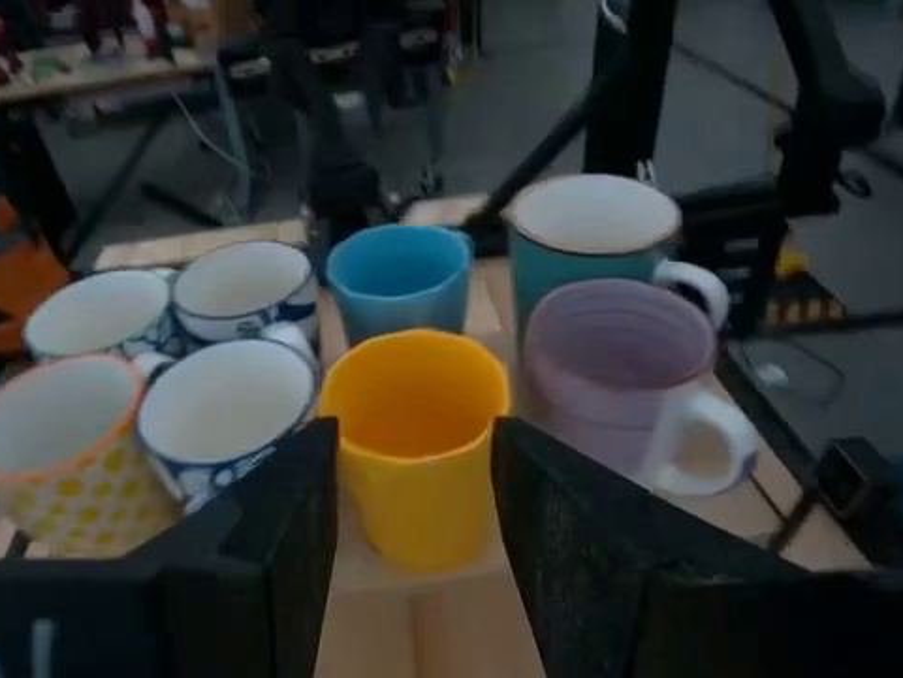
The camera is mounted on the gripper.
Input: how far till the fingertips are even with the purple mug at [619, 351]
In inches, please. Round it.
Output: I'd say 7 inches.
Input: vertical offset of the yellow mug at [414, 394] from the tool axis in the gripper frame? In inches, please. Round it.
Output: The gripper's vertical error to the yellow mug at [414, 394], expressed in its own frame, is 3 inches down.
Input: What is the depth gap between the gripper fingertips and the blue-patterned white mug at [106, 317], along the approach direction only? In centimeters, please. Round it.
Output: That'd be 25 centimeters.
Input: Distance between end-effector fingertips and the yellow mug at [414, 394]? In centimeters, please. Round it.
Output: Roughly 22 centimeters.
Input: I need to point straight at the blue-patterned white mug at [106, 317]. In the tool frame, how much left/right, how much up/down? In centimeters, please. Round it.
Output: To line the gripper up with the blue-patterned white mug at [106, 317] in its own frame, it should move 17 centimeters to the left and 5 centimeters down.
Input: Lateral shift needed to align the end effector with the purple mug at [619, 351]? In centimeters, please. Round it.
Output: 11 centimeters to the right to line up with the purple mug at [619, 351].
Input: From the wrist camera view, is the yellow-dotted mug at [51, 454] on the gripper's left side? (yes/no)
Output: yes
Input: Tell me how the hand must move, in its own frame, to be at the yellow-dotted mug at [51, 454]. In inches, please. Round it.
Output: The fingertips will meet the yellow-dotted mug at [51, 454] after a gripper-frame move of 6 inches to the left, 4 inches down and 6 inches forward.
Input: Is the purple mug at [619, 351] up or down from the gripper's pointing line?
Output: To aim directly at the purple mug at [619, 351], the end effector must shift, in its own frame, down.
